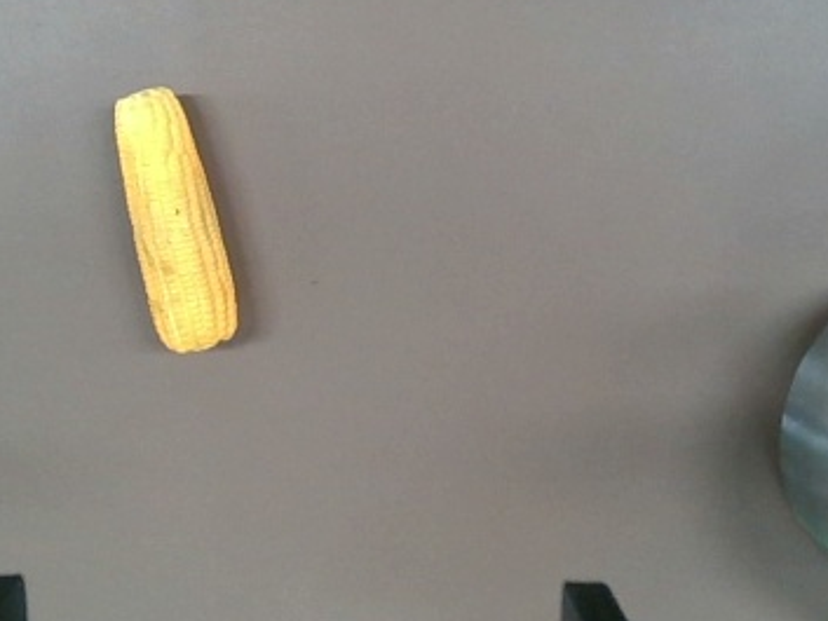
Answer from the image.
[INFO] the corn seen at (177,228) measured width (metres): 0.047
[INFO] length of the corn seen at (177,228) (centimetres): 15.4
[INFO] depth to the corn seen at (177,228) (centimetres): 52.3
